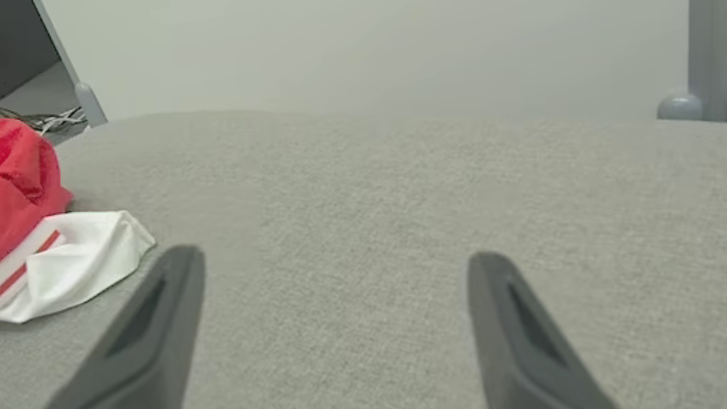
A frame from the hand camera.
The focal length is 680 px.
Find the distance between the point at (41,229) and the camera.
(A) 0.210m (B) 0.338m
B
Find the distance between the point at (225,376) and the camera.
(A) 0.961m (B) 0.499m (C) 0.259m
C
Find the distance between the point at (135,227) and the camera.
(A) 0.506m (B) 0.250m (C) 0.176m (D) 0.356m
D
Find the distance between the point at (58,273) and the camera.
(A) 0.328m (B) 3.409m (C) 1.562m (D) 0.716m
A
